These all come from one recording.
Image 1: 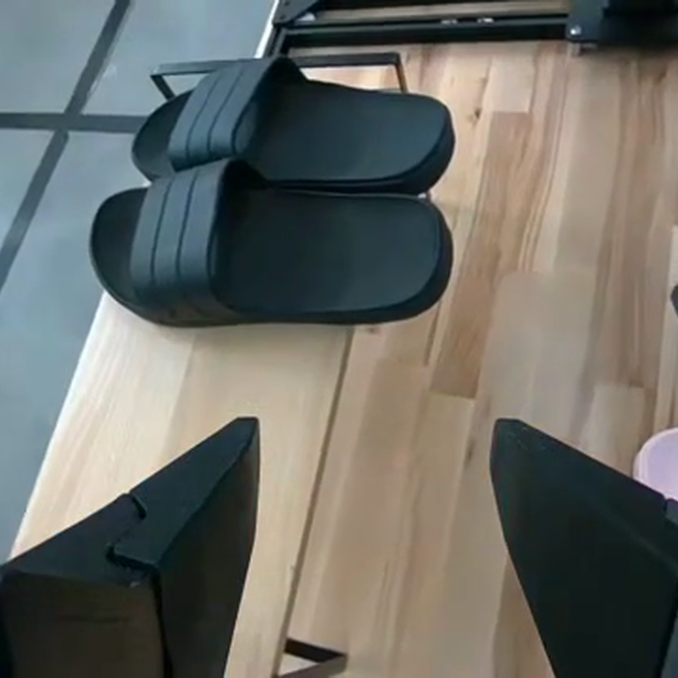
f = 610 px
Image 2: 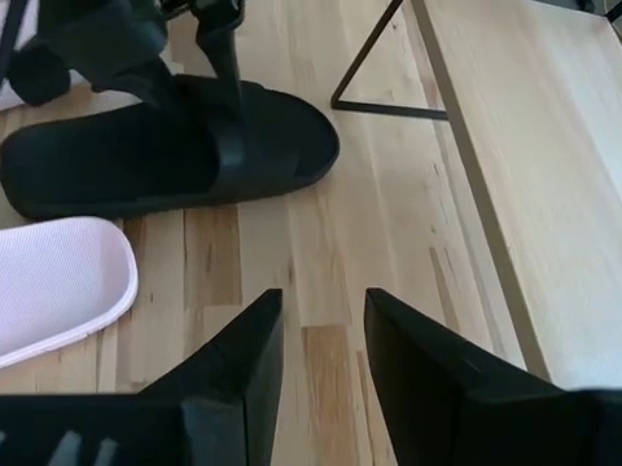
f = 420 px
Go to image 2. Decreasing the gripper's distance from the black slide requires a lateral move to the left.
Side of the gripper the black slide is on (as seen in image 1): left
